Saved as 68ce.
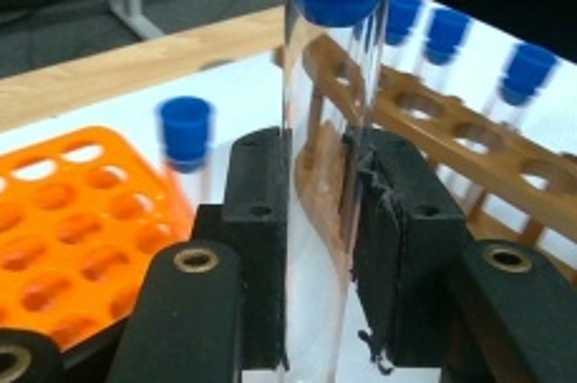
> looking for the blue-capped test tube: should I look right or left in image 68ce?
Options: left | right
right
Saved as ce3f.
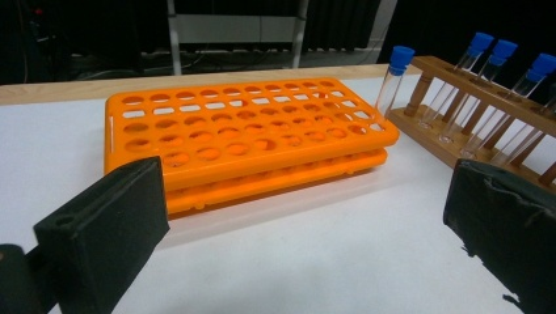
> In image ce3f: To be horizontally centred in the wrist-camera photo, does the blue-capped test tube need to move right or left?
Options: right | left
left
